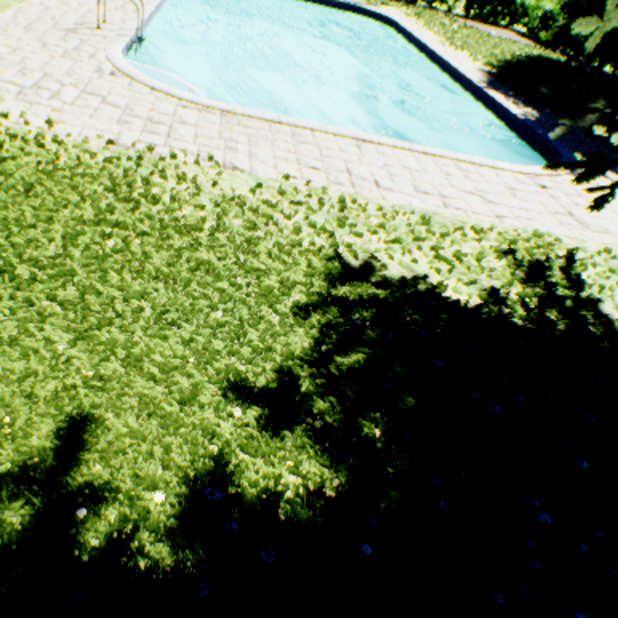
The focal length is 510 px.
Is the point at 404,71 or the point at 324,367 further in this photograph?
the point at 404,71

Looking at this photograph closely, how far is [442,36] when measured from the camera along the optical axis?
2371 centimetres

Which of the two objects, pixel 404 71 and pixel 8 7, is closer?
pixel 8 7

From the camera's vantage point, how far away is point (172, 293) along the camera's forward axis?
14.5 feet

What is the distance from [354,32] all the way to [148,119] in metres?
22.2

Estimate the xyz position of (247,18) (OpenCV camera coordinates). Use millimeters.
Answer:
(-3189, -14446, 25451)

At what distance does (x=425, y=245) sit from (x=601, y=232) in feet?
12.1

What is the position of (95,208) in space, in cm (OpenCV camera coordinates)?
(-224, -104, 510)

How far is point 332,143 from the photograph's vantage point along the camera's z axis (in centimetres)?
885

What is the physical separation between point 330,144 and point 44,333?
6357mm

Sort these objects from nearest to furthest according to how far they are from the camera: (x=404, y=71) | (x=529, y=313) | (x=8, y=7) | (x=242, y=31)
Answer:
(x=529, y=313) → (x=8, y=7) → (x=404, y=71) → (x=242, y=31)

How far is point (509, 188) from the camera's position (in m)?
9.36

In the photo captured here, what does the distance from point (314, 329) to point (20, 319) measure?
2.45 meters

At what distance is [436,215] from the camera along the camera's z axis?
298 inches

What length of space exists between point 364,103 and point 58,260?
66.3 ft

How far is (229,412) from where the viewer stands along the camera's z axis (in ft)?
11.8

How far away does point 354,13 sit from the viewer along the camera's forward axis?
25.9 metres

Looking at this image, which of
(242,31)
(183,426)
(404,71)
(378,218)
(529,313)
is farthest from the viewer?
(242,31)

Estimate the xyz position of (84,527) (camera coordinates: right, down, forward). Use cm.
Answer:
(-122, 118, 262)

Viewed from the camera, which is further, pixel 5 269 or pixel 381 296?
pixel 381 296

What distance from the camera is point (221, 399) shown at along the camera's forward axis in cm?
363

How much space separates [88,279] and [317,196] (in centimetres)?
361

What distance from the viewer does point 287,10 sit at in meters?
25.5
